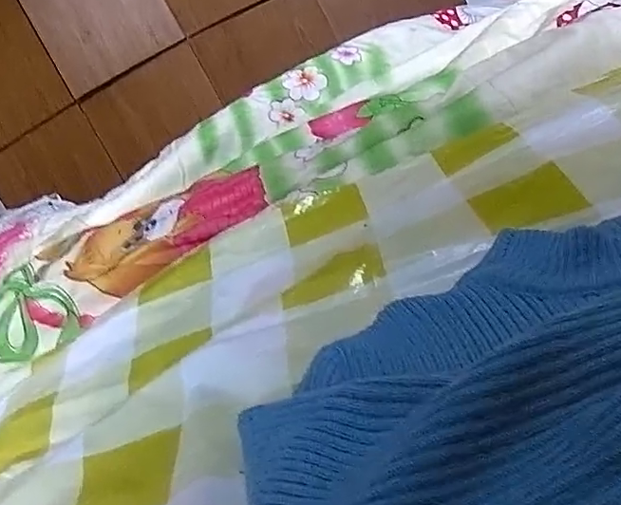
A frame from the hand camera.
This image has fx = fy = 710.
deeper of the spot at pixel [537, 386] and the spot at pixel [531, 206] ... The spot at pixel [531, 206]
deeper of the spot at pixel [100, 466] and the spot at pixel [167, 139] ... The spot at pixel [167, 139]
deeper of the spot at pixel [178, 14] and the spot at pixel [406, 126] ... The spot at pixel [178, 14]
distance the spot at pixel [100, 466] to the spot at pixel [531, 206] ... 26 cm
